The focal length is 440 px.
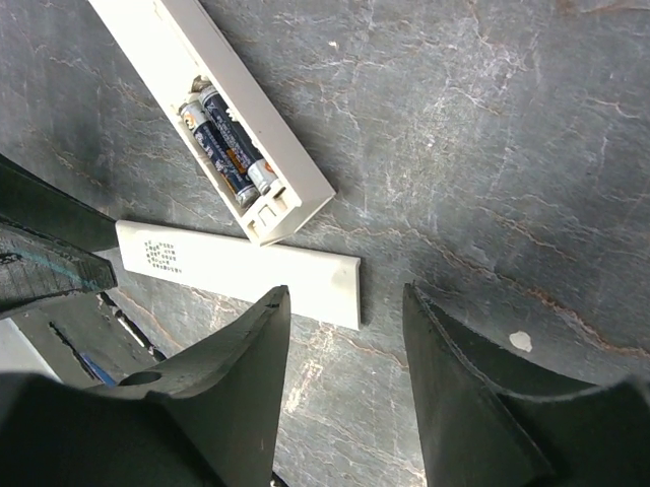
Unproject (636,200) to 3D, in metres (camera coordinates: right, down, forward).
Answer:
(0.079, -0.011, 0.106)

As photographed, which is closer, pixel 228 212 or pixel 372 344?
pixel 372 344

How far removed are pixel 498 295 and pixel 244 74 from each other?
0.385 feet

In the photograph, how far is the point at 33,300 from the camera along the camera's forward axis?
0.193 meters

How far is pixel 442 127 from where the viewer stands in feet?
0.427

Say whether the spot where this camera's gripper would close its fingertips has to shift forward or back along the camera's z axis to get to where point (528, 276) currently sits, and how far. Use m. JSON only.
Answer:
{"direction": "back", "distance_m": 0.022}

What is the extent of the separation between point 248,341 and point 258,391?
0.011m

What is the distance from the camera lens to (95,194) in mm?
256

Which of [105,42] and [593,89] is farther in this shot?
[105,42]

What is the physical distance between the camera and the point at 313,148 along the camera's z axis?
0.160 m

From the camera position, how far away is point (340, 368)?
0.182m

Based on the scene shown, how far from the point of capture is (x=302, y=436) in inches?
8.21

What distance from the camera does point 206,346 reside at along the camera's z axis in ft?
0.307

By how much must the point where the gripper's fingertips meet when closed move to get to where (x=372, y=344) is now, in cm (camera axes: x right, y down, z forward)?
(1.1, 2.1, 1.9)

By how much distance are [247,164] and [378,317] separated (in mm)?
72

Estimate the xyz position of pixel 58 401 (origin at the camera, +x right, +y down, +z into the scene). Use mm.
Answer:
(-22, 13, 38)

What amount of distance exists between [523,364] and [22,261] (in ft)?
0.633

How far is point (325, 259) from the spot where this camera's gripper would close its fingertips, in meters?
0.023

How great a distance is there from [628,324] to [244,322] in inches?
4.04

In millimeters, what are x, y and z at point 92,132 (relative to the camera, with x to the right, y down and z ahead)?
(-124, -60, 241)

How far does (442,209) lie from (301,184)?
0.047 metres

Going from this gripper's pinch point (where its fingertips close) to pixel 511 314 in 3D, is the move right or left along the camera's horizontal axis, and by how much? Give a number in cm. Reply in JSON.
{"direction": "right", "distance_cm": 5.1}

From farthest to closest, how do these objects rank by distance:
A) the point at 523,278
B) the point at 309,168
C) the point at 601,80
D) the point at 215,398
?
the point at 309,168 → the point at 523,278 → the point at 601,80 → the point at 215,398

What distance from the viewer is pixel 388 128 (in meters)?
0.140

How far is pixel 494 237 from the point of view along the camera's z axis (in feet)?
0.426

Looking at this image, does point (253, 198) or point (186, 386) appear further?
point (253, 198)

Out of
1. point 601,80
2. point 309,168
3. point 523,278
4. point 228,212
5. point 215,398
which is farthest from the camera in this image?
point 228,212
